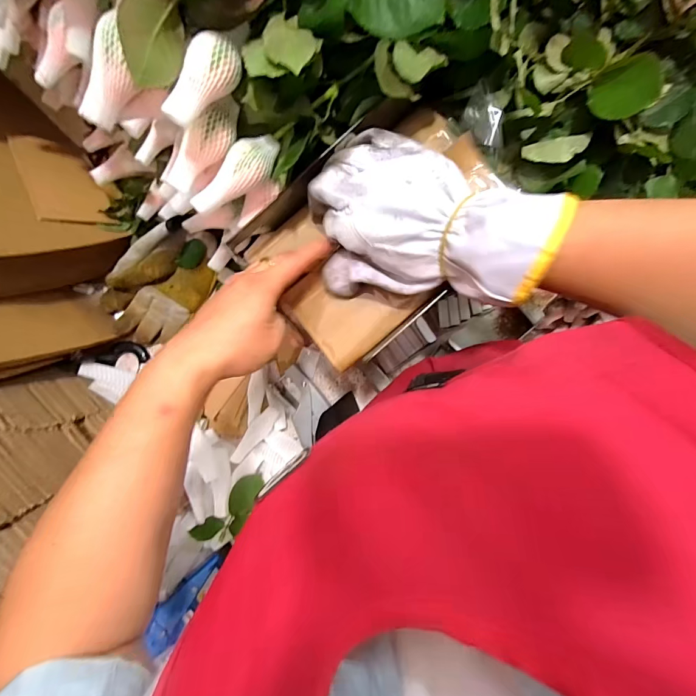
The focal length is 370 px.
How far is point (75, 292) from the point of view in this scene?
1.608 feet

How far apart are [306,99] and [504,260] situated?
19.2 centimetres

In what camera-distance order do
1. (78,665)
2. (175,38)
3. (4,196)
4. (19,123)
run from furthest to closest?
1. (19,123)
2. (4,196)
3. (175,38)
4. (78,665)

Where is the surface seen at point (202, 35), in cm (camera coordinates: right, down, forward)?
(-9.2, -19.7, 23.2)

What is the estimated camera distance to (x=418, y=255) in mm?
272

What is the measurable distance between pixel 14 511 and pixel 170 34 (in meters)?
0.387

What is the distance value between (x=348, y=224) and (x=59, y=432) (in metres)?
0.391

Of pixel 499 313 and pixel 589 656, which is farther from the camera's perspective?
pixel 499 313

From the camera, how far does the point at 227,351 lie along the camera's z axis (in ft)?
0.867

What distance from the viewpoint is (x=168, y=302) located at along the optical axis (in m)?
0.497

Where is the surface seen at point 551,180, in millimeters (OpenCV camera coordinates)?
(182, -150, 329)

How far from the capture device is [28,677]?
19.3cm

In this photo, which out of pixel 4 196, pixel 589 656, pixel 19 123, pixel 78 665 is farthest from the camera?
pixel 19 123

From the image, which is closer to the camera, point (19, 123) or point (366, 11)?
point (366, 11)

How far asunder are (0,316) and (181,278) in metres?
0.191

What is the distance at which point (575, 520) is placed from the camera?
11.7cm

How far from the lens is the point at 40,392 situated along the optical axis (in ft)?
1.389

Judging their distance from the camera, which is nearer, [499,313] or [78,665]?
[78,665]

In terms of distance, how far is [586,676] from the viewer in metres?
0.093

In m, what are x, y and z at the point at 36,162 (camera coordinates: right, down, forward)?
(-0.381, -0.227, 0.450)

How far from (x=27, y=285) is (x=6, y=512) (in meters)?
0.253

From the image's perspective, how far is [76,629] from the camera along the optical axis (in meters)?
0.205

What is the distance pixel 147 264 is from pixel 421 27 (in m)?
0.397
